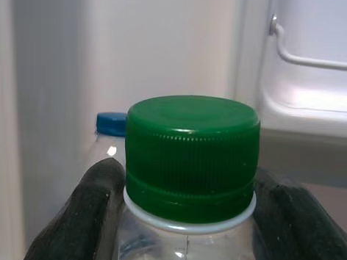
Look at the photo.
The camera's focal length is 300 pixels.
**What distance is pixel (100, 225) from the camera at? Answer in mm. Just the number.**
60

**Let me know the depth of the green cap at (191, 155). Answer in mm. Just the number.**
60

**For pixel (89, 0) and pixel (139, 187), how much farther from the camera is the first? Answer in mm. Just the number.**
160

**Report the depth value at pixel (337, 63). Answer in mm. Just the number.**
184

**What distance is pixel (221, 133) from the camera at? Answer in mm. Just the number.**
60

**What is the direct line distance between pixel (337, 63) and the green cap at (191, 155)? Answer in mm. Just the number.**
162

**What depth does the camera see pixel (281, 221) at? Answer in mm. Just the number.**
66

